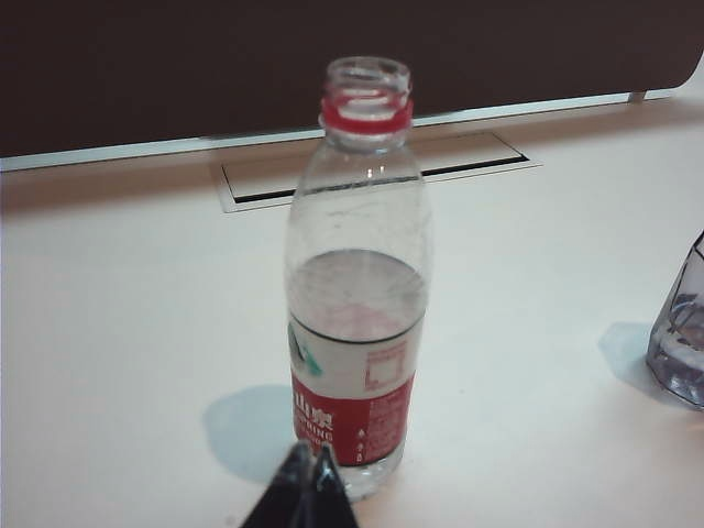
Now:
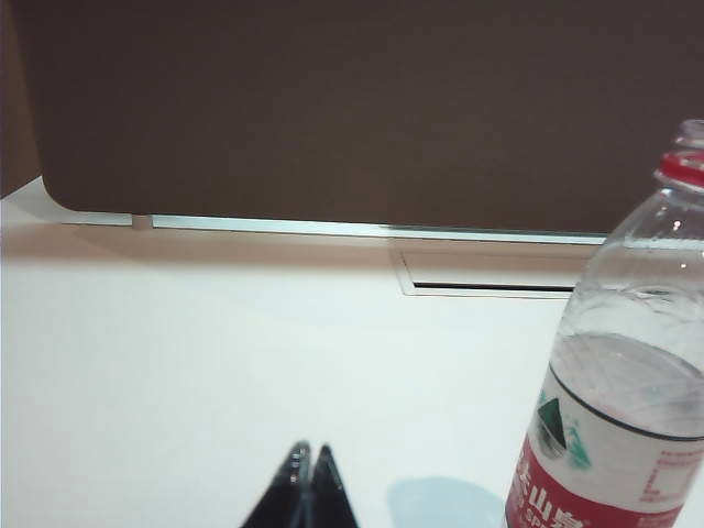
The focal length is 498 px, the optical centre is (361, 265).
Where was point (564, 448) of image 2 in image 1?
[303, 361]
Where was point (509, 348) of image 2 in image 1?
hidden
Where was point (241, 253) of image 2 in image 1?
[36, 195]
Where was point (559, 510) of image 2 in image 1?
[313, 409]
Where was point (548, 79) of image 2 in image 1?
out of view
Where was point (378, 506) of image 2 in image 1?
[194, 429]
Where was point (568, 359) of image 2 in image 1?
[290, 291]
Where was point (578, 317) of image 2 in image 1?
[292, 252]
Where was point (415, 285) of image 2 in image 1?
[235, 201]
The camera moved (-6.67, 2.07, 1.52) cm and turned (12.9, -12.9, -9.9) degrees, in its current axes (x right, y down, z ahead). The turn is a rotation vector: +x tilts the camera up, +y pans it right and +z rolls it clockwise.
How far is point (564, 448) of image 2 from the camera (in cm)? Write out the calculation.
Match in image 1: (303, 361)
Lens distortion: small
Without the rotation = (303, 361) rotated by (-12.9, 12.9, 9.9) degrees = (388, 481)
Disparity in x = 388 − 564 = -176 px
Pixels from centre = 388 − 361 = 27 px
Depth = (focal length × move right − pixels from centre × move ahead) / disparity = (498 × (-6.67) − 27 × 1.52) / (-176) = (-3321.66 − 41.04) / (-176) = -3362.7 / (-176) = 19.1 cm
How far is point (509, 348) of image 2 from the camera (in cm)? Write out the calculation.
Match in image 1: hidden, so can't triangulate
Estimated depth ≈ 44.1 cm
